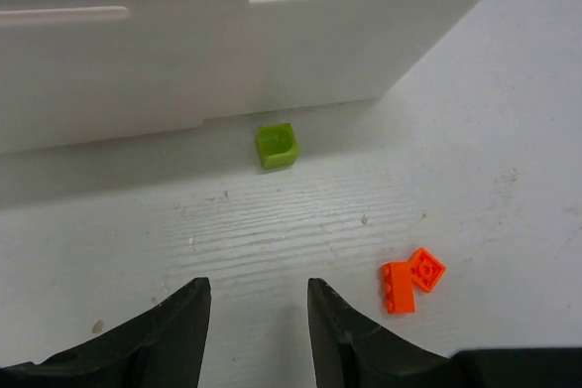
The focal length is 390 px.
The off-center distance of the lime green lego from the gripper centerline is 0.6 centimetres to the right.
